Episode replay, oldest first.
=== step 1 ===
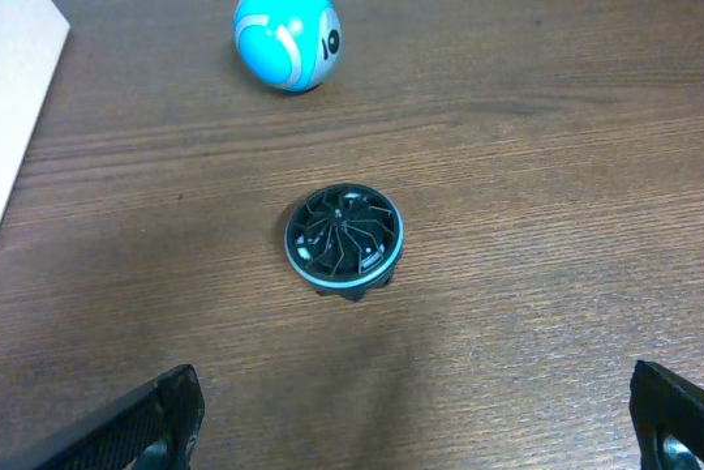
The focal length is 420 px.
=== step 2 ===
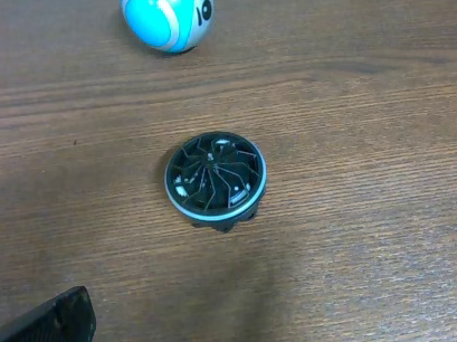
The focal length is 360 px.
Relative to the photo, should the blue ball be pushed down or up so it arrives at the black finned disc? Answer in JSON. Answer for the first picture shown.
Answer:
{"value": "down"}
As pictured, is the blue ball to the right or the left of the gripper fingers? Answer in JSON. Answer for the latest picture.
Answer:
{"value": "left"}
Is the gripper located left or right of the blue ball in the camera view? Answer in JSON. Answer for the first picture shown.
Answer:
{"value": "right"}
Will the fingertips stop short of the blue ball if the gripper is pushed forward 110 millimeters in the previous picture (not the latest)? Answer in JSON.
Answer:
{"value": true}
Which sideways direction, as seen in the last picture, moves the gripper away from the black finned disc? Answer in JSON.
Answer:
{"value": "right"}
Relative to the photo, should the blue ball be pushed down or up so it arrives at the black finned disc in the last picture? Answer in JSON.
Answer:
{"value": "down"}
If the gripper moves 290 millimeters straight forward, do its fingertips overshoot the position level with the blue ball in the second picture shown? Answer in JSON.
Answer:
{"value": true}
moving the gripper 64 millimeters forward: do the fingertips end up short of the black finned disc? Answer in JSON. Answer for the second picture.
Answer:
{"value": true}
